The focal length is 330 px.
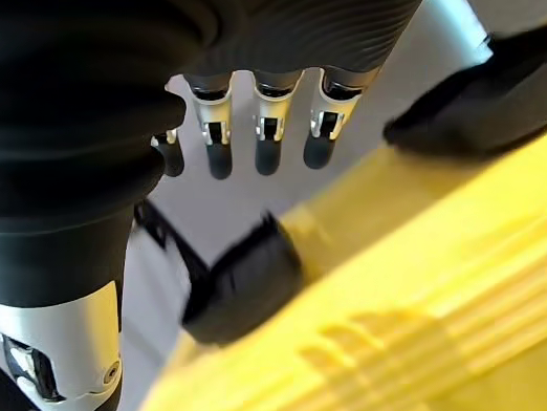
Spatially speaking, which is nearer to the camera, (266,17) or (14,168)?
(14,168)

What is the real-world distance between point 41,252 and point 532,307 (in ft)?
0.781

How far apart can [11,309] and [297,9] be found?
0.285 ft

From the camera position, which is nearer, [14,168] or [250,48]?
[14,168]

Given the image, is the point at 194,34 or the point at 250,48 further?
the point at 250,48

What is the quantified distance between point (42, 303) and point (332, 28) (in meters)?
0.088

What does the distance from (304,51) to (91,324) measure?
84 mm

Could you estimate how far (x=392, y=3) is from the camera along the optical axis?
77mm

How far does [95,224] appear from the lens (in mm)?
62

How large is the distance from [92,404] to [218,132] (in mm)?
142

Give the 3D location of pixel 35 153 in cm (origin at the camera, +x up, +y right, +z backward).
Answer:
(0.8, -3.5, -4.7)

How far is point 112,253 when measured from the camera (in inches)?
2.73

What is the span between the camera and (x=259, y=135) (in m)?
0.195

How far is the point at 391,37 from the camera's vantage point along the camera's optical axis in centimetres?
8.8

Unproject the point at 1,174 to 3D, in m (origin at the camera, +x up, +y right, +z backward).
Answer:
(0.005, -0.042, -0.048)

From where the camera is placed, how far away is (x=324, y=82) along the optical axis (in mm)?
150

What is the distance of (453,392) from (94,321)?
0.224 metres

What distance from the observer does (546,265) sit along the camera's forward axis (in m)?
0.190

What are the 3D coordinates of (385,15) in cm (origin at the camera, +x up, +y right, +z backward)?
(4.2, 2.4, -8.0)

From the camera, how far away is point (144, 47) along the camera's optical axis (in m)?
0.051

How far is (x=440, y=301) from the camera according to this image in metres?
0.210
